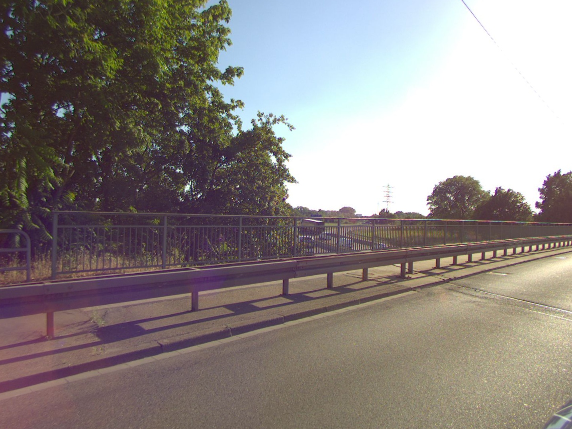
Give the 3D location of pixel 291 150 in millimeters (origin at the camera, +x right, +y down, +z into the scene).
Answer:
(173, -2169, 14059)

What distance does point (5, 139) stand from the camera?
782 centimetres

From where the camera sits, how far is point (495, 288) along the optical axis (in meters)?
9.00

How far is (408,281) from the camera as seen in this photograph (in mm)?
8921

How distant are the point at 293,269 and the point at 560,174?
275ft

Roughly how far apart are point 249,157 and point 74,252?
320 inches

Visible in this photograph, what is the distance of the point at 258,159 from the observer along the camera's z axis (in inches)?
629

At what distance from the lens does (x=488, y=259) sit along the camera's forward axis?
13909mm

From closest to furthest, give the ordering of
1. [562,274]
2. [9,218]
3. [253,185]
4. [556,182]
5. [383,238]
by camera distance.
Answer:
[9,218] < [562,274] < [253,185] < [383,238] < [556,182]

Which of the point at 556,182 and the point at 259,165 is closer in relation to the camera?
the point at 259,165

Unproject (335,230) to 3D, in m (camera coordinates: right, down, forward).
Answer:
(1.67, 0.55, 13.93)

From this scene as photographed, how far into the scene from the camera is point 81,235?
9.36 metres

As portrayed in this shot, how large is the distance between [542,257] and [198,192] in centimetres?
1374

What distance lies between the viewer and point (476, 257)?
48.3 ft

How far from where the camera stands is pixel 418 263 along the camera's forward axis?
12.1 metres

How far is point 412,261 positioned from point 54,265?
29.1ft

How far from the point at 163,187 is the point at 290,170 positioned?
15.3ft

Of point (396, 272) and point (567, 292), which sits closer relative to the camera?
point (567, 292)

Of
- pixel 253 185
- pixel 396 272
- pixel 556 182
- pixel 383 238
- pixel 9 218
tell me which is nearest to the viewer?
pixel 9 218

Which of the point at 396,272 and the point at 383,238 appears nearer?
the point at 396,272

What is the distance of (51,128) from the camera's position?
28.9ft

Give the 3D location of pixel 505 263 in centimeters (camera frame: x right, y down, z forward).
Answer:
(704, 152, 1354)

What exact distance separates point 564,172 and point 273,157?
7597 centimetres
